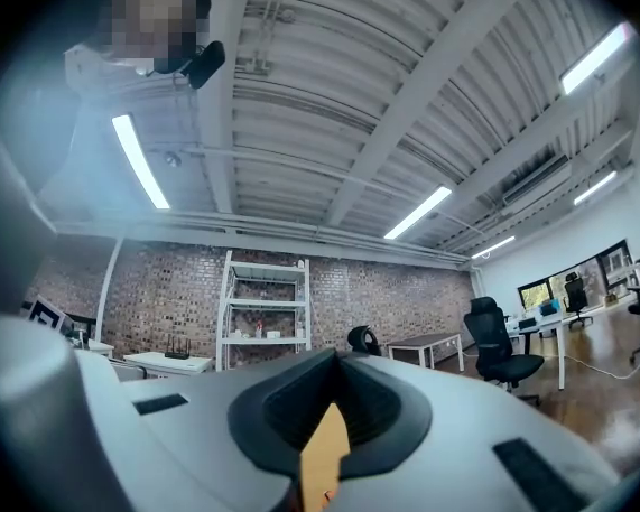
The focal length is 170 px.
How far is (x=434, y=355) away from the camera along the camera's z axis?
9.287 feet

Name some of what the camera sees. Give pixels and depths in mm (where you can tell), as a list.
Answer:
- white shelf [265, 305]
- rough brick wall [402, 298]: 3185 mm

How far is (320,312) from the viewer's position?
2584 millimetres

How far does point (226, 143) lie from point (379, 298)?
3232 millimetres

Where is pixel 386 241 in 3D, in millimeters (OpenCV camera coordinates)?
(1206, -274, 2970)

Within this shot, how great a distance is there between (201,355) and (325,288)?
210.7 centimetres

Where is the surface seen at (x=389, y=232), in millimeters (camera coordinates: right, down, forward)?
(988, -343, 2303)

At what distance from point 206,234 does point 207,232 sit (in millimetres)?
45

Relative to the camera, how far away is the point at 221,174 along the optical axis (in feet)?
5.432

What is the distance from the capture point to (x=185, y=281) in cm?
220.5

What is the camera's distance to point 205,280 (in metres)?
2.314

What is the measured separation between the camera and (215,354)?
1.924 metres

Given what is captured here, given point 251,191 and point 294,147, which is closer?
point 294,147

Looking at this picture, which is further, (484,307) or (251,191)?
(251,191)

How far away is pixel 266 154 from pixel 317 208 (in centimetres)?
120.0

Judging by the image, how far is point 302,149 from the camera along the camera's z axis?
5.840ft

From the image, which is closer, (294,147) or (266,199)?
(294,147)

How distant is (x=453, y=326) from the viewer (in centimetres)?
331.8
